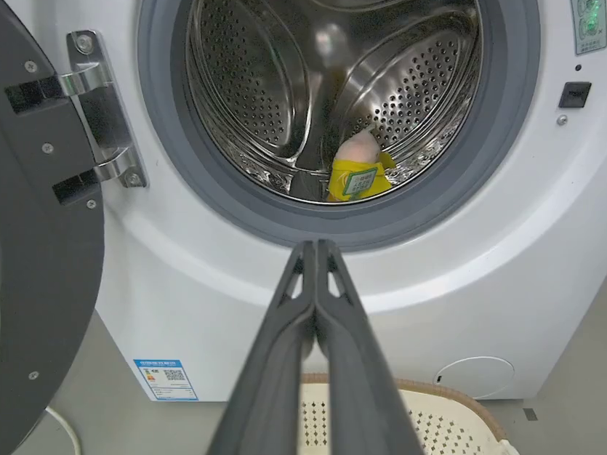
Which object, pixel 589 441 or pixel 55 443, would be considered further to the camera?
pixel 55 443

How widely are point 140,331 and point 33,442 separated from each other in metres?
0.304

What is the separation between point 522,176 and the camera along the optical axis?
34.8cm

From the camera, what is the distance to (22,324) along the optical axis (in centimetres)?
30.5

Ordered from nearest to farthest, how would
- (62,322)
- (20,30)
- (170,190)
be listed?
(20,30), (62,322), (170,190)

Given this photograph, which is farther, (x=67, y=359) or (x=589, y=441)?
(x=589, y=441)

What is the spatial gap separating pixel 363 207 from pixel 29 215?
0.315 metres

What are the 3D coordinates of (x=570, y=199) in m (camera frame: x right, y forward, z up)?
(0.264, 0.338, 0.028)

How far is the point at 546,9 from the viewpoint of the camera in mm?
279

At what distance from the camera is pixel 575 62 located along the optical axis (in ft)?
0.964

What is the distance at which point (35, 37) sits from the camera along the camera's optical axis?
1.023 ft

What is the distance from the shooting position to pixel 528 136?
329mm

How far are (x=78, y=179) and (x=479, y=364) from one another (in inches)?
20.68

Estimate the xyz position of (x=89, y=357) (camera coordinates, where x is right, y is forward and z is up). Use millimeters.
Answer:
(-413, 690, -252)

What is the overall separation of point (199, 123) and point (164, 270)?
17.4 centimetres

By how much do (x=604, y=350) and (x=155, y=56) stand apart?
0.819m

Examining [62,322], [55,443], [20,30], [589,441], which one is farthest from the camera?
[55,443]

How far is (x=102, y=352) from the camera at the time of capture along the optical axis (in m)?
0.696

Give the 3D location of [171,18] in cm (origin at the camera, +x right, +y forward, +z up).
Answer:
(-10.8, 31.1, 17.1)

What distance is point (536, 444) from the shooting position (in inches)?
19.15

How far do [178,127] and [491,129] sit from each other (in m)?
0.296

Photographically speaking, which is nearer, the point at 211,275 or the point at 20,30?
the point at 20,30

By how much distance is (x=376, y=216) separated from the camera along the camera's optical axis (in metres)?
0.403
